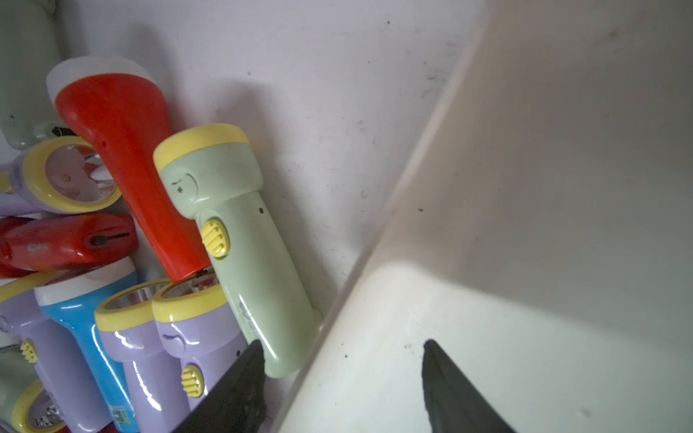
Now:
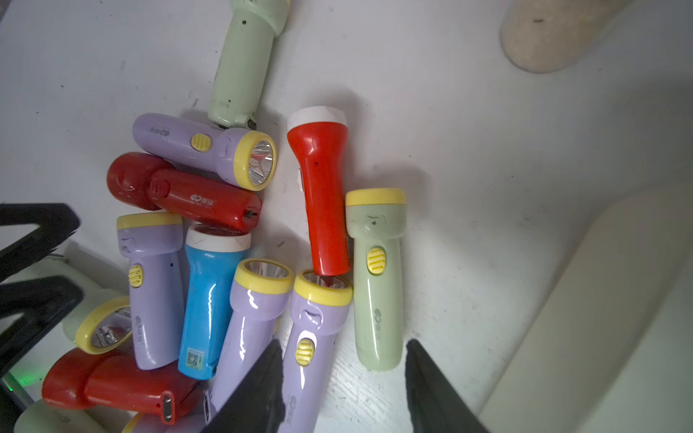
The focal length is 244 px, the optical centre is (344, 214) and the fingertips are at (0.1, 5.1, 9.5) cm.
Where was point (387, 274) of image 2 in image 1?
[237, 250]
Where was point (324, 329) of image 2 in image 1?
[204, 347]
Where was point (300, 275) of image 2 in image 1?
[160, 291]
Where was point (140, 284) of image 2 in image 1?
[36, 359]
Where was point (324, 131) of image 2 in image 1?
[80, 95]
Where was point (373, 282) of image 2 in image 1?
[223, 269]
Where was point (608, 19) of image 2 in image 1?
out of view
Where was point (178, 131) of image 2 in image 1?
out of view
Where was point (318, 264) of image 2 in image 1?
[169, 269]
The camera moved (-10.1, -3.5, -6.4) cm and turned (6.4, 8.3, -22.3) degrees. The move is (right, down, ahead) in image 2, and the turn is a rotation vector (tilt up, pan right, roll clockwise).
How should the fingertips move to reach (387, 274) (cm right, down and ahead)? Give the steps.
Match in image 1: (237, 250)
Lens distortion: small
Without the rotation = (237, 250) rotated by (-6.4, -8.3, 22.3) degrees = (179, 227)
Disparity in x = 179 - 387 = -208 px
Pixels from centre = 179 - 344 = -165 px
Depth = (focal length * move right - pixels from centre * move ahead) / disparity = (244 * (-10.1) - (-165) * (-6.4)) / (-208) = (-2464.4 - 1056) / (-208) = -3520.4 / (-208) = 16.9 cm
Right of the camera: about 3.0 cm
Down from the camera: about 3.9 cm
Offset = (right, down, depth) - fingertips = (3.0, 3.9, 16.9) - (0.1, 5.1, 9.5) = (2.9, -1.2, 7.4) cm
Between the fingers? no
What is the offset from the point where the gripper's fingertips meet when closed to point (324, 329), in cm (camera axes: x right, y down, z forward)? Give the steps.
Match in image 1: (204, 347)
Lens distortion: small
Without the rotation = (204, 347) rotated by (-6.4, -8.3, 22.3) degrees = (86, 319)
Disparity in x = 86 - 324 = -238 px
Pixels from centre = 86 - 344 = -258 px
Depth = (focal length * move right - pixels from centre * move ahead) / disparity = (244 * (-10.1) - (-258) * (-6.4)) / (-238) = (-2464.4 - 1651.2) / (-238) = -4115.6 / (-238) = 17.3 cm
Right of the camera: about -1.4 cm
Down from the camera: about 7.7 cm
Offset = (right, down, depth) - fingertips = (-1.4, 7.7, 17.3) - (0.1, 5.1, 9.5) = (-1.5, 2.6, 7.8) cm
Between the fingers? no
